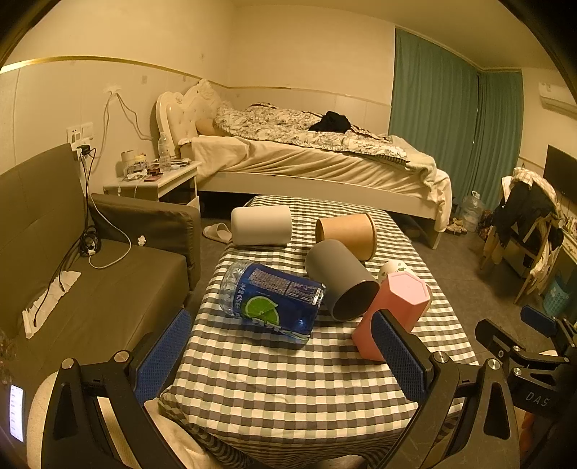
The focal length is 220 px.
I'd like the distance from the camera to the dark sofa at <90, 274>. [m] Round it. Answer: It's roughly 0.54 m from the lens.
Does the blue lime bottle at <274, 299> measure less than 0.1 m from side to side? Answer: yes
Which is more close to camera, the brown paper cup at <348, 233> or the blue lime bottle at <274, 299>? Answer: The blue lime bottle is in front.
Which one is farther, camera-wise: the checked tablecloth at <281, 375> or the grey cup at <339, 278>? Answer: It's the grey cup.
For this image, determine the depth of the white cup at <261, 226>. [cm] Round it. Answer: 37 cm.
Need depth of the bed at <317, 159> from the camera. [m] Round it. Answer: I'd say 1.25 m.
